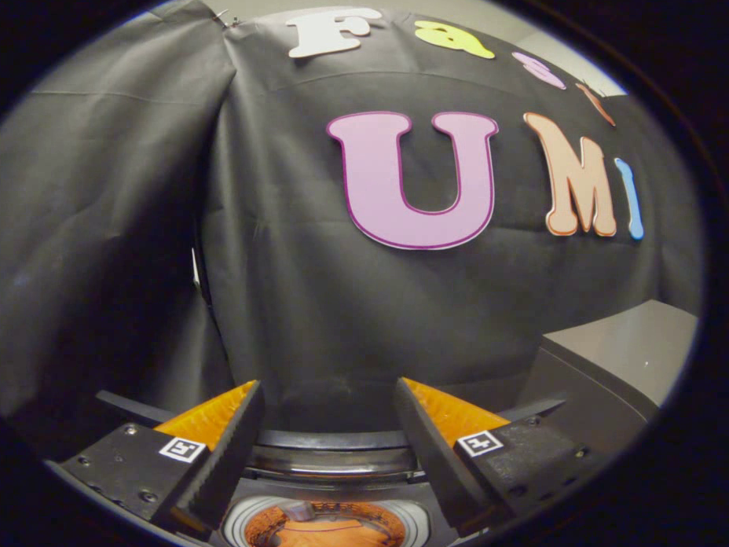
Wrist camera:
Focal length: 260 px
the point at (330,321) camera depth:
33.4 centimeters
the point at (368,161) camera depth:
32.8 centimeters
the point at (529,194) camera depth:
32.2 centimeters
